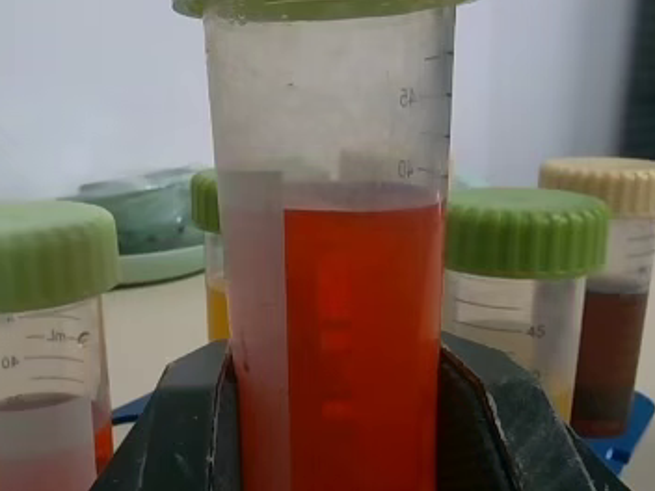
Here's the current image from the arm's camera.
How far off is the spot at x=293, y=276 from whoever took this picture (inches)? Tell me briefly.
Approximately 3.1 inches.

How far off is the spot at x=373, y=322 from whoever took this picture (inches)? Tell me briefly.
Approximately 3.1 inches.

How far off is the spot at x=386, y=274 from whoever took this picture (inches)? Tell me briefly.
Approximately 3.1 inches.

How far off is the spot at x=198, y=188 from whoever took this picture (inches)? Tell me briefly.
Approximately 6.7 inches.

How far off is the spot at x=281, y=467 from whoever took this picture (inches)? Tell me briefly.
Approximately 3.2 inches.

